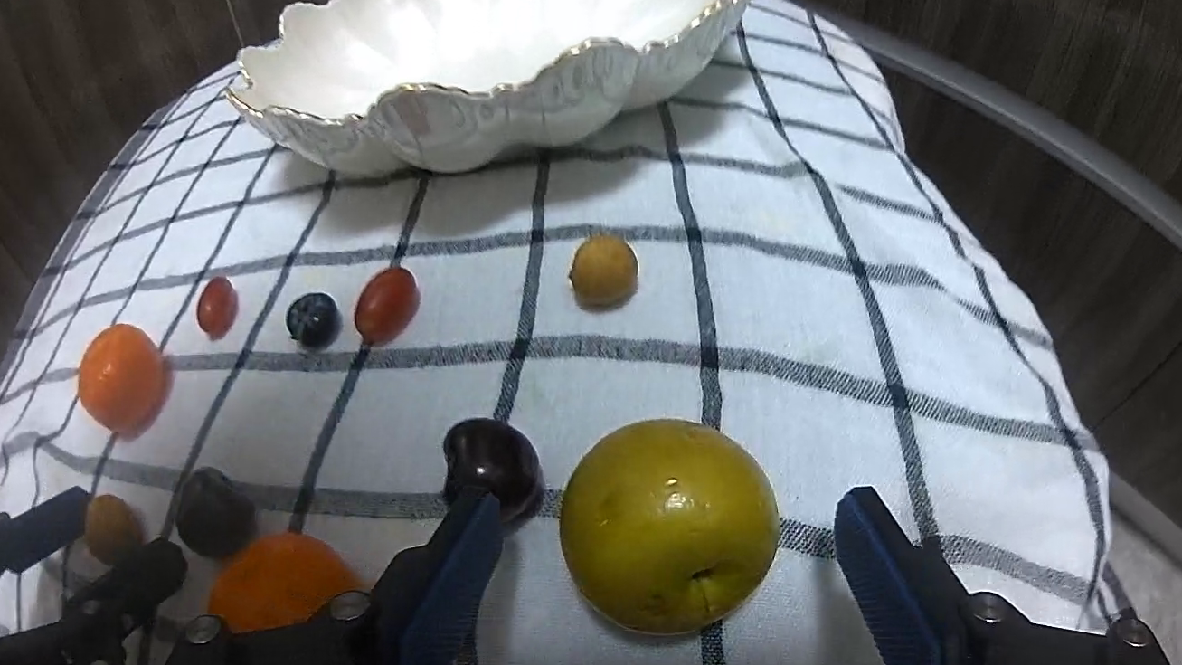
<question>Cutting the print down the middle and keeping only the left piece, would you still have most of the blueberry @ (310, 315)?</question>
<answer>yes</answer>
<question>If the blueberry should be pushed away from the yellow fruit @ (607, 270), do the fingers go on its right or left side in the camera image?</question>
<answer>right</answer>
